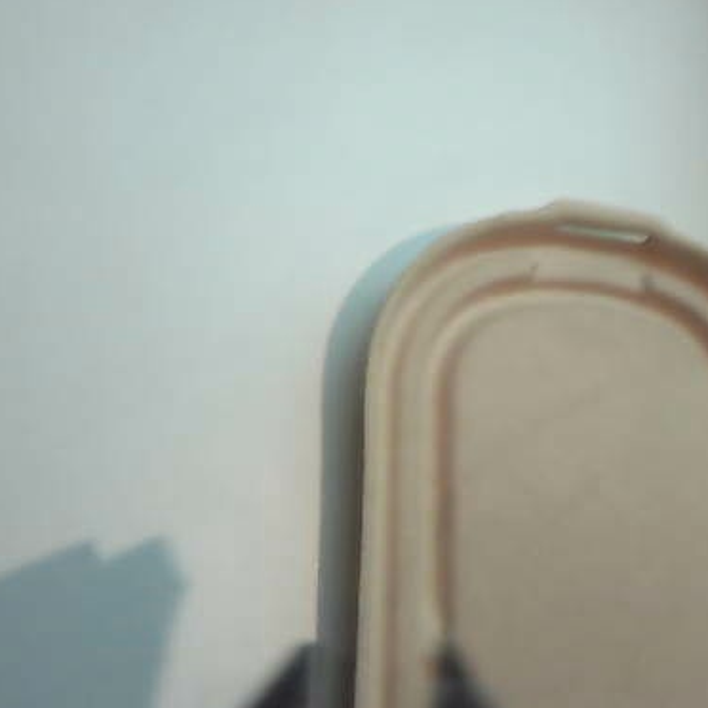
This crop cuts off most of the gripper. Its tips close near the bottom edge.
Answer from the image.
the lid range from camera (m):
0.220
